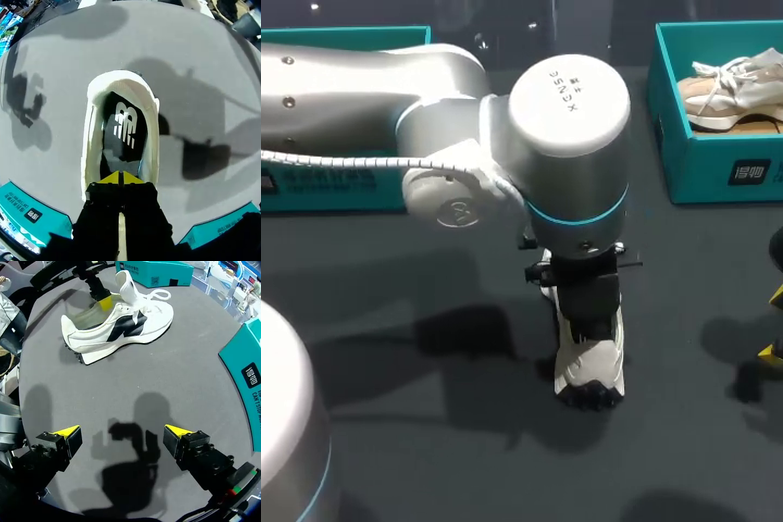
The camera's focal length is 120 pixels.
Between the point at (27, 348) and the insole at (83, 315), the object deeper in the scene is the point at (27, 348).
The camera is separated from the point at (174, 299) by 0.326 meters.
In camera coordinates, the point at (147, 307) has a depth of 0.210 meters.
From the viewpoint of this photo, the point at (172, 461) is 0.195 meters away.
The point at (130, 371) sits 0.250 meters from the camera.
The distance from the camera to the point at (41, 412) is 0.231 meters.
